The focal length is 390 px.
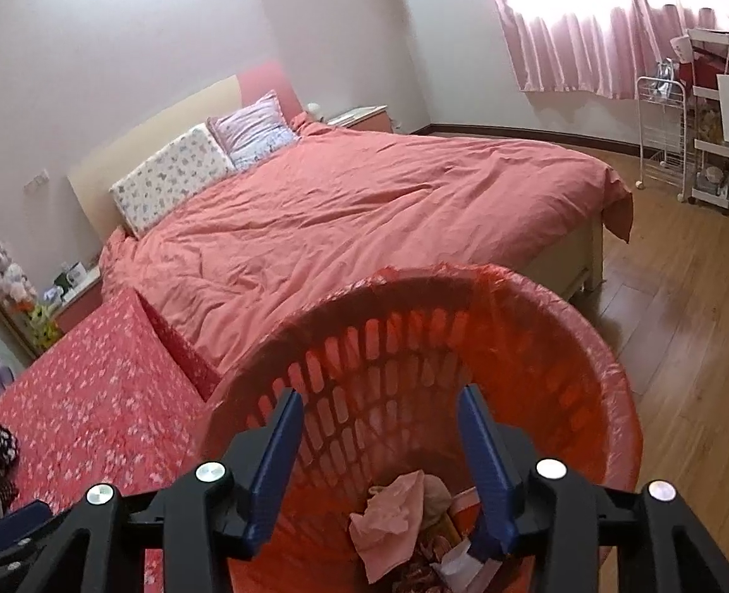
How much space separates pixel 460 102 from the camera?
2558 mm

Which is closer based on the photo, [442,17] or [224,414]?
[224,414]

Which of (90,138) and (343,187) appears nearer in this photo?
(343,187)

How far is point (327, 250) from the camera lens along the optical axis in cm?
92.5

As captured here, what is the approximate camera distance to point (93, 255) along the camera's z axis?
190.5 centimetres

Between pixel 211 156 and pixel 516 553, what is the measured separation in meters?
2.192

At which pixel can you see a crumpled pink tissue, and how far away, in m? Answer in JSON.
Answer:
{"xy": [389, 519], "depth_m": 0.319}

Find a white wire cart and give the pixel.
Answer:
(662, 134)

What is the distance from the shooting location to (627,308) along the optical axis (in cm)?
100.8

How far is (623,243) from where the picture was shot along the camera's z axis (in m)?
1.233

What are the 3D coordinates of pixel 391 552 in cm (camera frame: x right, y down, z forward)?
(2.1, 23.0, 29.6)

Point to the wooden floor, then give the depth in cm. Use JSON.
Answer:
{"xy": [699, 393], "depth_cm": 70.2}

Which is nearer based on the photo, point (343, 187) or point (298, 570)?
point (298, 570)

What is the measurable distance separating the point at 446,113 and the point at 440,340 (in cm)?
287.5

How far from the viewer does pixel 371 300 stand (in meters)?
0.302

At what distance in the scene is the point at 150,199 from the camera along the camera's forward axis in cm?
177.4

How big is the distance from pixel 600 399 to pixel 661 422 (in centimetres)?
84.9

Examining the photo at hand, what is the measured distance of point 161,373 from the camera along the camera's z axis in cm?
34.0

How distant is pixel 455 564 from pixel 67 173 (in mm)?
2437

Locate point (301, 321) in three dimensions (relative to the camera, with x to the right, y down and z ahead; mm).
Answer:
(-49, 19, 303)
